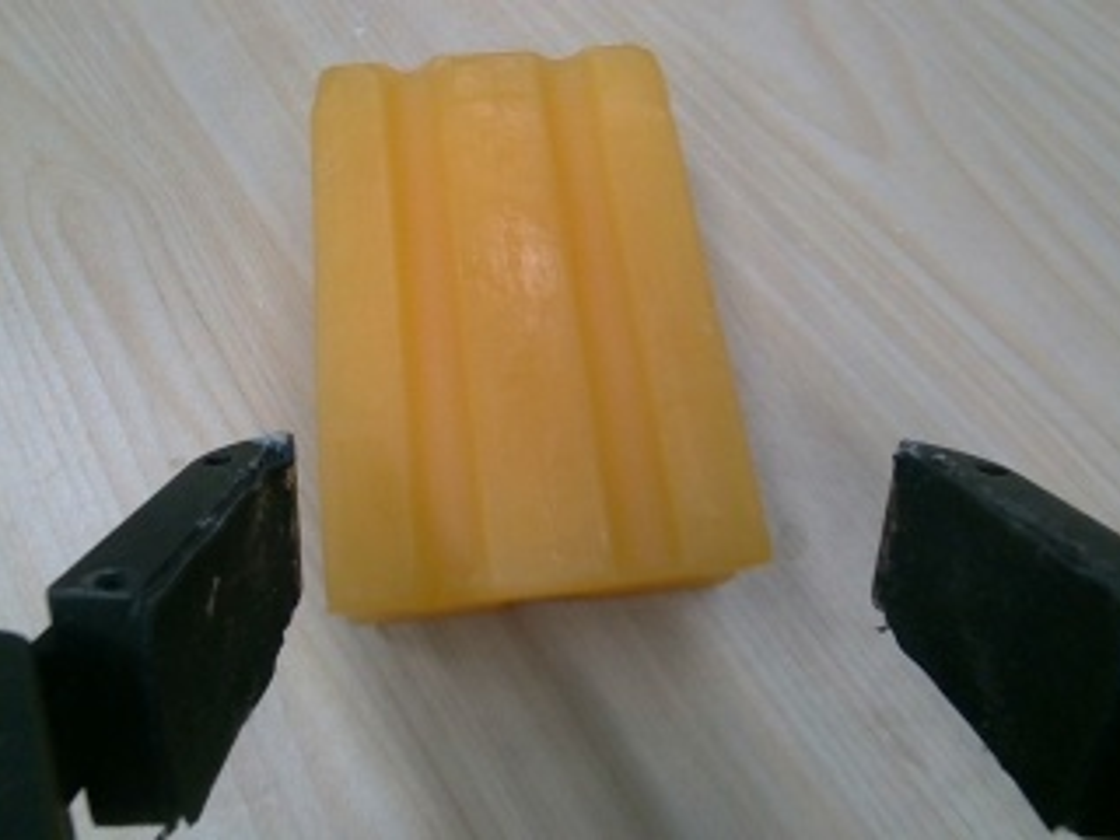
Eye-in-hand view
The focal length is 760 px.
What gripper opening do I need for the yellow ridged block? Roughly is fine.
3in, roughly.

